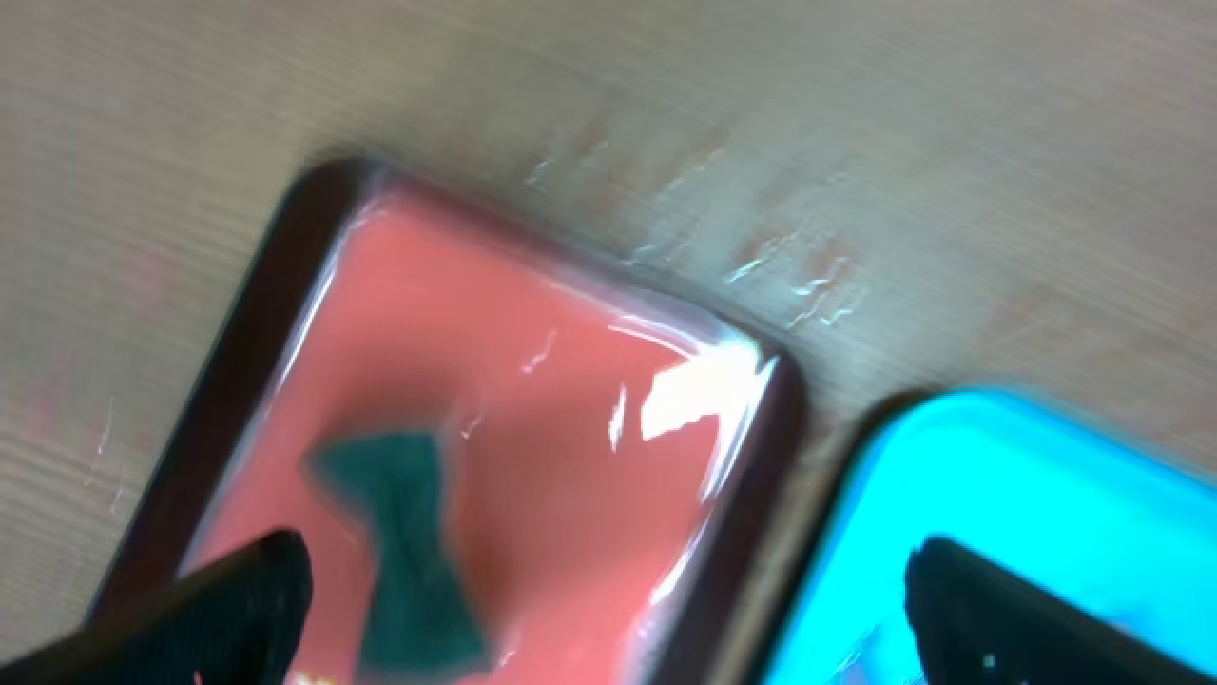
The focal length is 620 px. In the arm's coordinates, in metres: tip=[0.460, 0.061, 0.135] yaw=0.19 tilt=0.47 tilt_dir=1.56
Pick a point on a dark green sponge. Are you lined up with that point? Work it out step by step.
Dark green sponge: at (377, 469)
Where the gripper would land: (571, 436)
Offset right in the picture ~ -0.071 m
Offset up in the picture ~ -0.012 m
Picture right, in the arm's axes = (cos(yaw), sin(yaw)) = (cos(0.19), sin(0.19)) = (0.982, 0.189)
Picture up, in the arm's axes = (-sin(yaw), cos(yaw)) = (-0.189, 0.982)
Move = offset right * picture right + offset up * picture up = -0.071 * (0.982, 0.189) + (-0.012) * (-0.189, 0.982) = (-0.067, -0.025) m
Target = tip + move = (0.460, 0.061) + (-0.067, -0.025) = (0.393, 0.036) m
Length of the move = sqrt((-0.067)**2 + (-0.025)**2) = 0.072 m
Lined up (within 0.02 m)? 0.072 >= 0.02, so no
